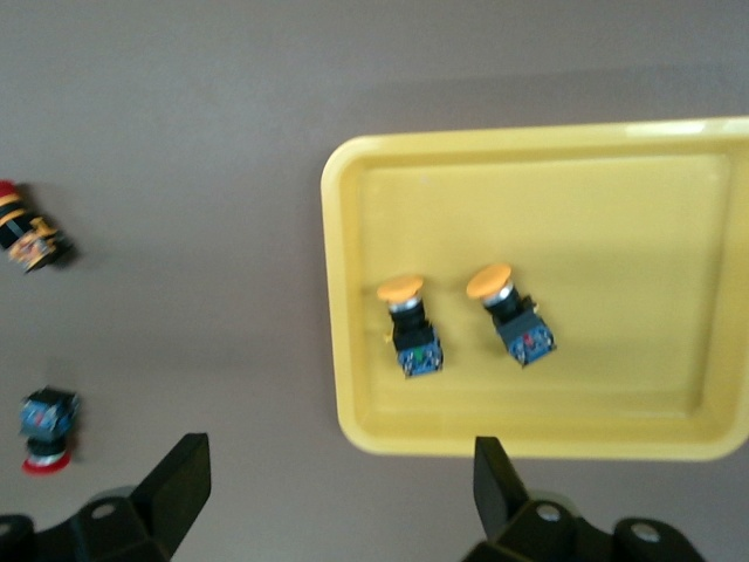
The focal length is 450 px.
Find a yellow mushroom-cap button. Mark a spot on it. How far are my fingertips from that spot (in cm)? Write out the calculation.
Where the fingertips would meet: pixel (347, 447), depth ≈ 16.4 cm
Yellow mushroom-cap button: pixel (493, 278), depth ≈ 35.0 cm
Ahead = object depth - fingertip depth = 35.0 - 16.4 = 18.6 cm
Right of the fingertips ≈ 10.0 cm
Down from the fingertips ≈ -6.3 cm
Distance = √(ahead² + right² + down²) = √(18.6² + 10.0² + (-6.3)²) = 22.0 cm
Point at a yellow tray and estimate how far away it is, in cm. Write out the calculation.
Pixel: (617, 221)
Edges: (535, 129), (535, 456)
Size in the image = 456 - 129 = 327 px
Actual size ≈ 26.5 cm
Depth = focal length × actual size / size in the image = 450 × 26.5 / 327 = 36.5 cm
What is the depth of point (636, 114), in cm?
33.4
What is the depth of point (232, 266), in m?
0.399
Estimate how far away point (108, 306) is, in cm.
42.3
